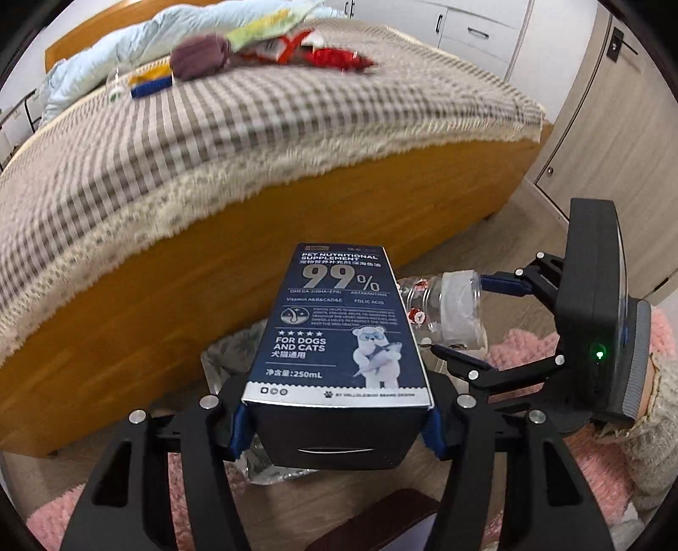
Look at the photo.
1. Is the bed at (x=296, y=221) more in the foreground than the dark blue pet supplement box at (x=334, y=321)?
No.
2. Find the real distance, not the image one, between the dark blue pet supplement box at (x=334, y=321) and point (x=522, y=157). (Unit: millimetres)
667mm.
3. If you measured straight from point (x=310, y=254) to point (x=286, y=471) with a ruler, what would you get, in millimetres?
302mm.
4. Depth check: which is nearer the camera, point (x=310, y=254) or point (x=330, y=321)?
Point (x=330, y=321).
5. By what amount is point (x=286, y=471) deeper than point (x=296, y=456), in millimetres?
187mm.
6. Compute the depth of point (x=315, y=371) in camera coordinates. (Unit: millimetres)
90mm.
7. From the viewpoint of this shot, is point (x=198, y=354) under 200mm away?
No.
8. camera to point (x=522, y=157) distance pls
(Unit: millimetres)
460mm.
